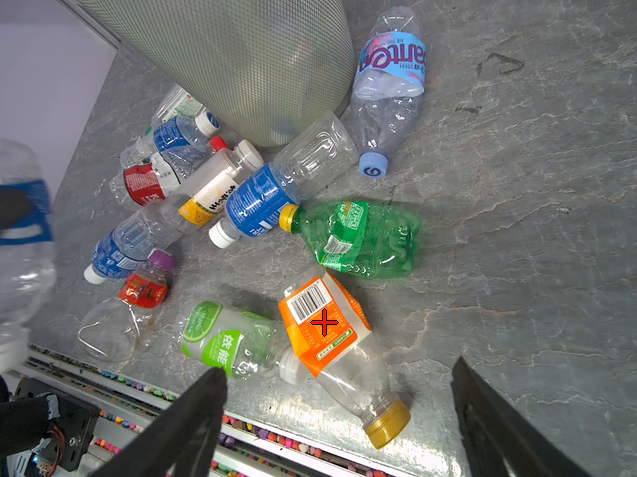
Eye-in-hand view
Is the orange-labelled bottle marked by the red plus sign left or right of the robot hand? left
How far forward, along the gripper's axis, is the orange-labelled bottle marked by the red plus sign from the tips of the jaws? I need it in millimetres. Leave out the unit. 129
